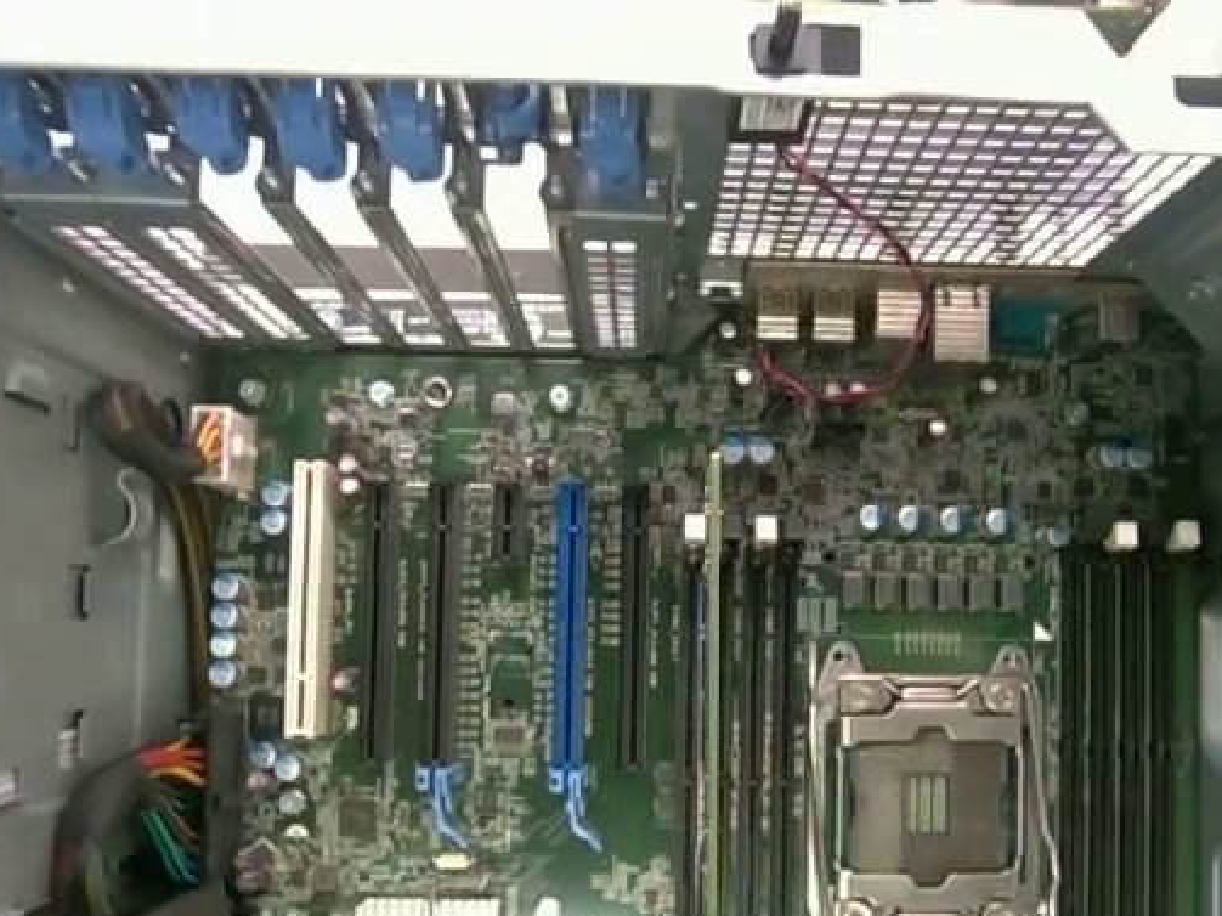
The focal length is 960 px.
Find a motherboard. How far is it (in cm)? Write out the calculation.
Location: (603, 649)
Edge pixels: (251, 717), (1194, 717)
Size in pixels = 1194 - 251 = 943 px
True size ≈ 30.7 cm
Depth = focal length · true size / size in pixels = 960 · 30.7 / 943 = 31.3 cm
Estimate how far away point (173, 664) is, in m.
0.30
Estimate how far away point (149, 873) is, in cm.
27.6
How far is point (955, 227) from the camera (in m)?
0.26
